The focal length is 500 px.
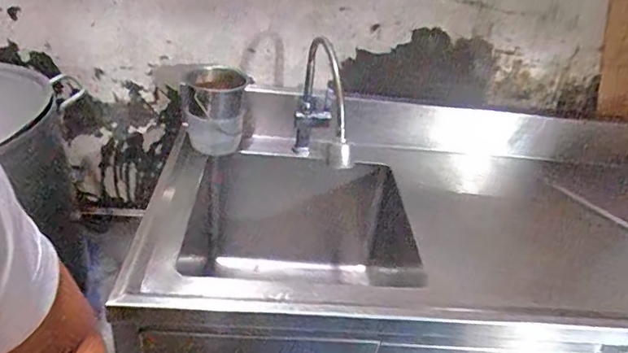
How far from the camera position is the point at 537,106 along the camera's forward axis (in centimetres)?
118.5

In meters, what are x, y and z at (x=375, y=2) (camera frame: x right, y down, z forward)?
(0.124, -0.351, 1.012)

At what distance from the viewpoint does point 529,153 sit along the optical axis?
45.91 inches

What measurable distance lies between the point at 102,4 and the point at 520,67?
0.905 m

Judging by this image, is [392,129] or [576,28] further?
[392,129]

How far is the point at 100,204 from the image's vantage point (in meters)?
1.260

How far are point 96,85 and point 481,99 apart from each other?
913mm

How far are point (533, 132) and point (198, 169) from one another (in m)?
0.761

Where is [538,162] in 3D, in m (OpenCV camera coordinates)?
(0.522, -0.033, 1.170)

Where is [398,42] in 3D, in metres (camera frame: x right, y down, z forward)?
(0.179, -0.285, 1.069)

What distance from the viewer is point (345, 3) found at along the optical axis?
1.063 meters

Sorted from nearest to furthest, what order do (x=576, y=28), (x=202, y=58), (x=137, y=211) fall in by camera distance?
1. (x=576, y=28)
2. (x=202, y=58)
3. (x=137, y=211)

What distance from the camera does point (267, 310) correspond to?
702 mm

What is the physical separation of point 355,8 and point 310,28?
10.3 cm

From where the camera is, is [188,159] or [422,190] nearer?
[188,159]

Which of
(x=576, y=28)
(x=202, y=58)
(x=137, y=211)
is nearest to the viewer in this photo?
(x=576, y=28)

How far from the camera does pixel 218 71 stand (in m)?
1.062

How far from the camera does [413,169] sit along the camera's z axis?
1.225m

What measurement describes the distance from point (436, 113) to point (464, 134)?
0.094 metres

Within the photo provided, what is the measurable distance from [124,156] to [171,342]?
0.610m

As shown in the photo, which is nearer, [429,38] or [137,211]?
[429,38]

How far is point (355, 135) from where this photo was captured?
123.1cm

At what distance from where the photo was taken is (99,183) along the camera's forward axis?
48.96 inches
